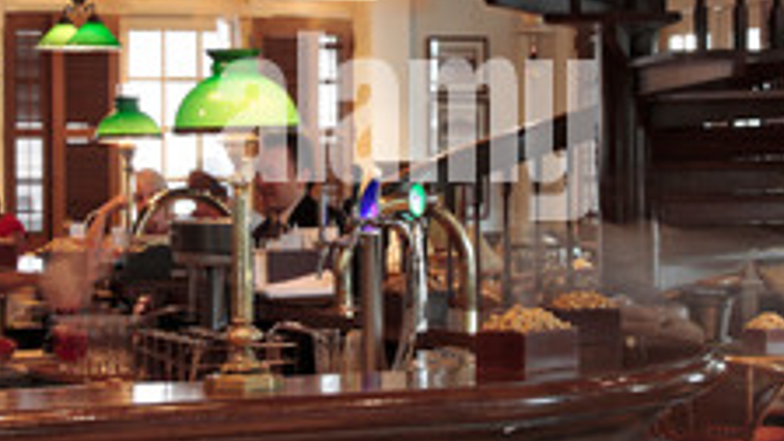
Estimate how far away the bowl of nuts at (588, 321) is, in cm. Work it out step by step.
Endpoints: (566, 291), (618, 362)
Physical size ≈ 21.6 cm
Size in pixels = √((618 - 566)² + (362 - 291)²) = 88 px
Focal length ≈ 1950 px
Distance = focal length · physical size / size in pixels = 1950 · 21.6 / 88 = 478.6 cm
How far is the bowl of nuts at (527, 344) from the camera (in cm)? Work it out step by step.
Endpoints: (473, 343), (579, 343)
Physical size ≈ 23.3 cm
Size in pixels = 579 - 473 = 106 px
Distance = focal length · physical size / size in pixels = 1950 · 23.3 / 106 = 428.6 cm
